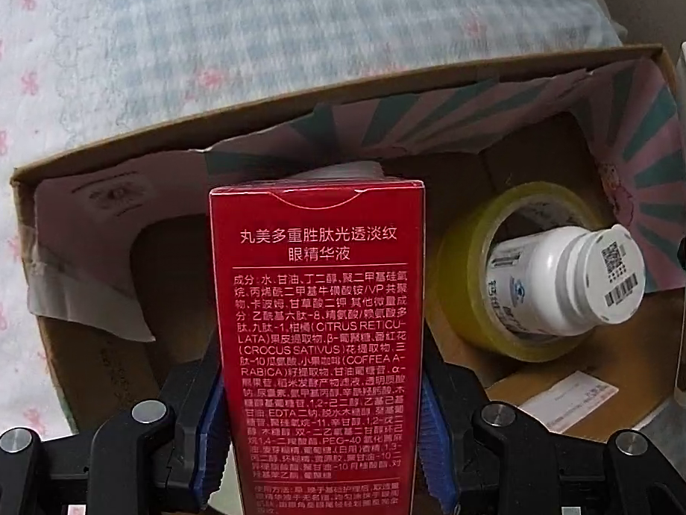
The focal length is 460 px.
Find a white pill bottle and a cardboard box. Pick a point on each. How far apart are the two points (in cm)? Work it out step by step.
White pill bottle: at (563, 281), depth ≈ 16.1 cm
Cardboard box: at (318, 268), depth ≈ 8.7 cm
Offset across the image ≈ 9.5 cm
Depth offset = 16.1 − 8.7 = 7.4 cm
Straight-line distance = √(offset across the image² + depth offset²) = √(9.5² + 7.4²) = 12.0 cm
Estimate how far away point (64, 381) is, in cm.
11.9
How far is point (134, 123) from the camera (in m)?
0.229
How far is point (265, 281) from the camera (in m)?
0.087
